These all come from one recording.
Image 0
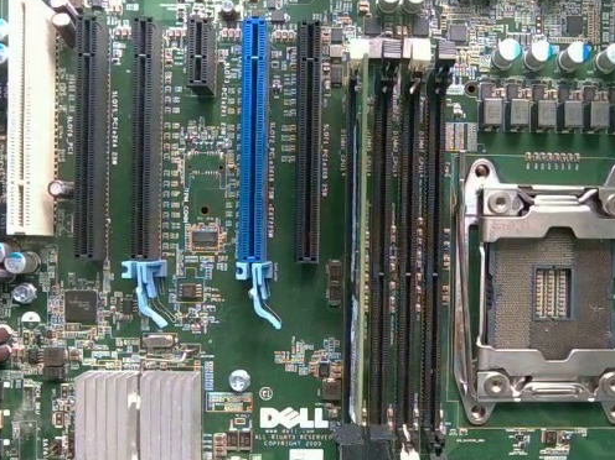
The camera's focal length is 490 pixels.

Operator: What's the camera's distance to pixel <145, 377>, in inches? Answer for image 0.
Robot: approximately 7.2 inches
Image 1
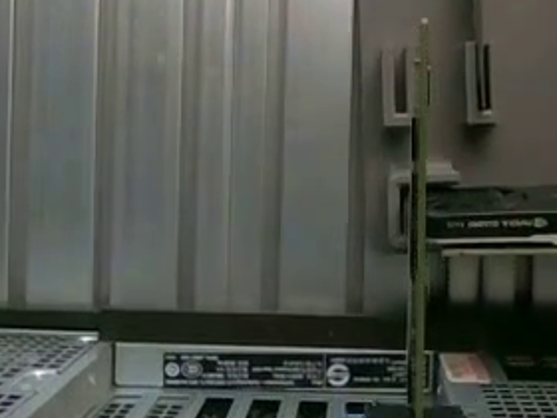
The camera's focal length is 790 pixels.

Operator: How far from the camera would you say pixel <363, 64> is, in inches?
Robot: approximately 14.0 inches
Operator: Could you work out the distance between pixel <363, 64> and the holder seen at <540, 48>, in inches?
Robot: approximately 3.2 inches
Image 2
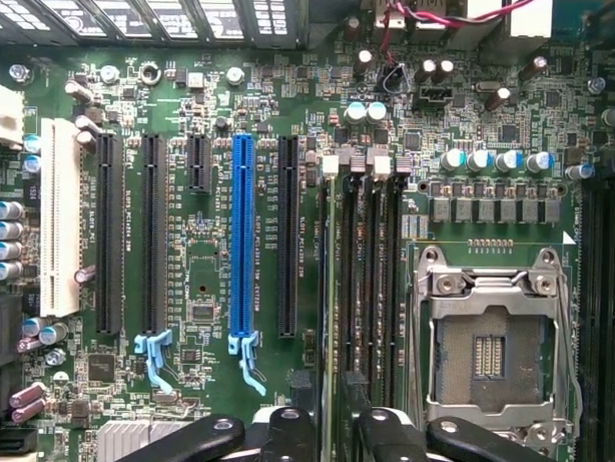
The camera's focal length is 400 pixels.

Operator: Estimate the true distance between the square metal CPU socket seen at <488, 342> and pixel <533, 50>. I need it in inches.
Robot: approximately 5.2 inches
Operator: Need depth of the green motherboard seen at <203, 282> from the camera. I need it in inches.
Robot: approximately 7.3 inches
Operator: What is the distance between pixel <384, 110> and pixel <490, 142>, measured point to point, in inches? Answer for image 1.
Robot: approximately 2.1 inches
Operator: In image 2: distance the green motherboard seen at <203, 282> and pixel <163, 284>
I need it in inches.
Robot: approximately 0.7 inches
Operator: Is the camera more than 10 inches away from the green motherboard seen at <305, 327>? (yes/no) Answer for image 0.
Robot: no
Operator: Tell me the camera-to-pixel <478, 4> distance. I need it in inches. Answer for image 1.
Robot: approximately 13.3 inches
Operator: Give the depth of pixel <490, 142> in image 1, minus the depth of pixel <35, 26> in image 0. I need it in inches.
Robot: 6.4 inches
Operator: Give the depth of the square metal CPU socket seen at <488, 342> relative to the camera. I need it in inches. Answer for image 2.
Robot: approximately 7.2 inches
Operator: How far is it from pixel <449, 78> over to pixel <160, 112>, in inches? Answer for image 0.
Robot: approximately 4.3 inches
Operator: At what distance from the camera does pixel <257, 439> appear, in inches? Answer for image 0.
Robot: approximately 7.4 inches
